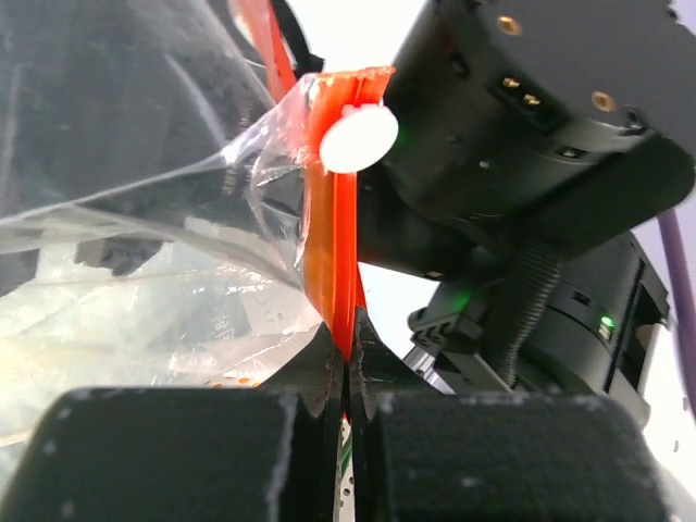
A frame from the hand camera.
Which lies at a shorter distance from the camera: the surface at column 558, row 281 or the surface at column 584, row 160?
surface at column 584, row 160
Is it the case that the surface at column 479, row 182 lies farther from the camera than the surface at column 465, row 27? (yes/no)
yes
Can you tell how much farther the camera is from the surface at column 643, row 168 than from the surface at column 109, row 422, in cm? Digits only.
6.9
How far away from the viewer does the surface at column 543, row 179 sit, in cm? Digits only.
11.2
